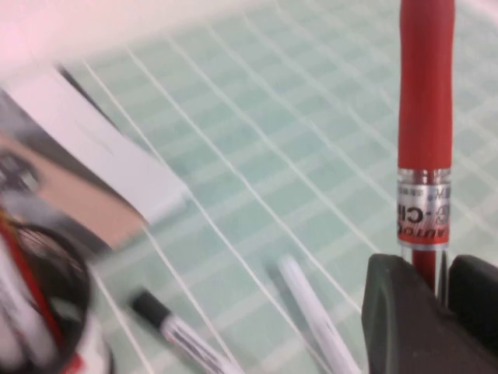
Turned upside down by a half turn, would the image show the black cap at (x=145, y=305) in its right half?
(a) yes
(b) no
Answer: (a)
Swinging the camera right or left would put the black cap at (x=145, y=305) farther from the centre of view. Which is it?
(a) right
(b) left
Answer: (a)
